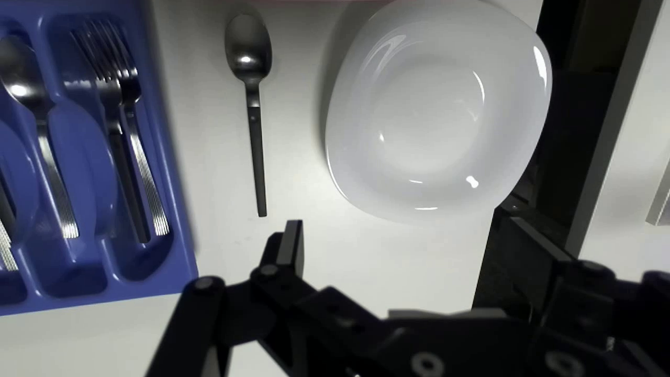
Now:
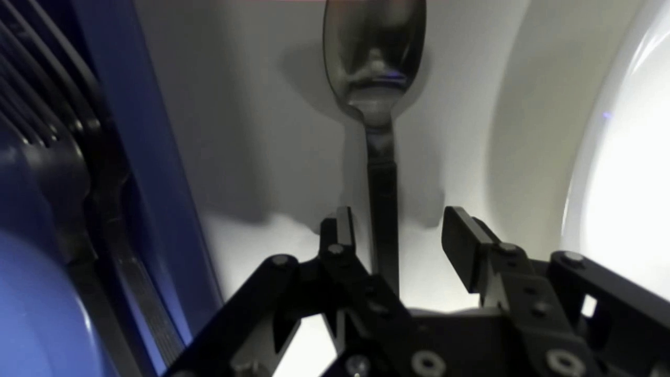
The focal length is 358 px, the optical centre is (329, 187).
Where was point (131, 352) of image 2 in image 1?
[132, 182]
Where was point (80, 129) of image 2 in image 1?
[120, 76]
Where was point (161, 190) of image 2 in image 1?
[150, 99]
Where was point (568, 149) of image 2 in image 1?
[354, 112]
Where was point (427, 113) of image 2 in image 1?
[278, 86]
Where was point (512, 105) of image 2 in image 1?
[322, 87]
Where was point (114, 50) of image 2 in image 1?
[138, 47]
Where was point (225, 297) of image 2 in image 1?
[178, 166]
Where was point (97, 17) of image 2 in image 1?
[134, 36]
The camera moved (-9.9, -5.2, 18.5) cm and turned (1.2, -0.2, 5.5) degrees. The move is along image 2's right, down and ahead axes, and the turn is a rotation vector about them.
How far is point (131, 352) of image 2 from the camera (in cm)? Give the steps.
Same point in image 1: (132, 182)
Lens distortion: small
Without the rotation = (132, 182) rotated by (-1.2, 0.2, -5.5) degrees = (134, 208)
Disparity in y = 208 − 352 = -144 px
Pixels from centre = 208 − 187 = 21 px
Depth = (focal length × move down − pixels from centre × move ahead) / disparity = (358 × (-5.2) − 21 × 18.5) / (-144) = (-1861.6 − 388.5) / (-144) = -2250.1 / (-144) = 15.6 cm
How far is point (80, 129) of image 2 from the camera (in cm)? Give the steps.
Same point in image 1: (120, 76)
Lens distortion: small
Without the rotation = (120, 76) rotated by (-1.2, 0.2, -5.5) degrees = (114, 105)
Disparity in x = 114 − 80 = 34 px
Pixels from centre = 114 − 329 = -215 px
Depth = (focal length × move right − pixels from centre × move ahead) / disparity = (358 × (-9.9) − (-215) × 18.5) / 34 = (-3544.2 − (-3977.5)) / 34 = 433.3 / 34 = 12.7 cm
